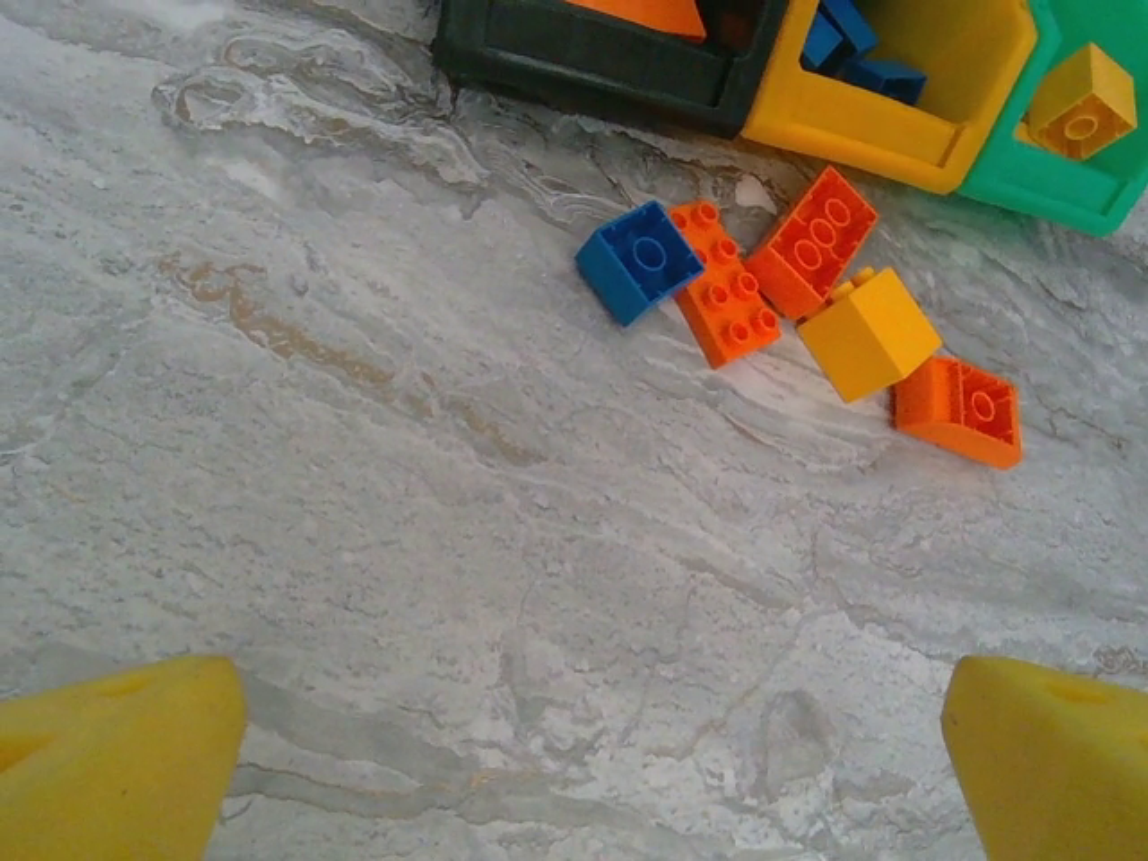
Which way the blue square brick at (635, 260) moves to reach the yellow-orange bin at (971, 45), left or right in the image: right.
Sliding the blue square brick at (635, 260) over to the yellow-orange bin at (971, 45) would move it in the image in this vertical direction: up.
